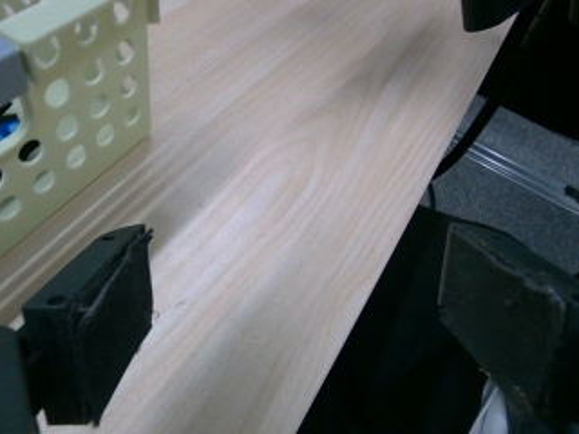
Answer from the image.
Taking depth into account, the spot at (561, 210) and the spot at (391, 279) are 1.063 meters apart.
Looking through the camera, the spot at (467, 181) is about 1.113 meters away.
Comparing how far the spot at (561, 210) and the spot at (335, 37) are from the camera, the nearer is the spot at (335, 37).
The actual distance between the spot at (134, 87) and the spot at (415, 277) is close to 0.233 meters.
